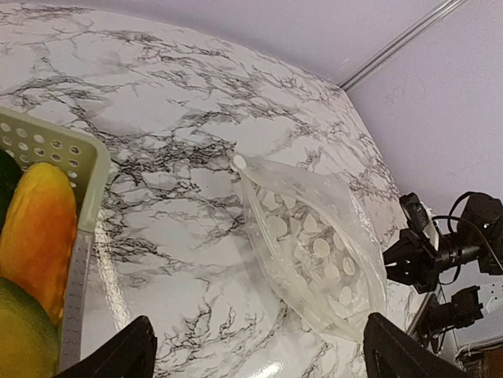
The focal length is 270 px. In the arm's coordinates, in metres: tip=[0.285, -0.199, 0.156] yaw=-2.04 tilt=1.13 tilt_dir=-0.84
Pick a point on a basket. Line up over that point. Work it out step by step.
Basket: pixel (30, 139)
Where the gripper would land: (153, 334)
Error right in the image ≈ -0.136 m
Error up in the image ≈ 0.103 m
Image right, in the arm's axes = (cos(yaw), sin(yaw)) = (cos(-2.04), sin(-2.04)) = (-0.452, -0.892)
Image up, in the arm's axes = (-sin(yaw), cos(yaw)) = (0.892, -0.452)
Move = error right × image right + error up × image up = -0.136 × (-0.452, -0.892) + 0.103 × (0.892, -0.452) = (0.153, 0.075) m
Goal = tip + move = (0.285, -0.199) + (0.153, 0.075) = (0.438, -0.124) m
Length of the move = √(0.153² + 0.075²) = 0.170 m
Lined up already (within 0.02 m)? 0.170 ≥ 0.02, so no
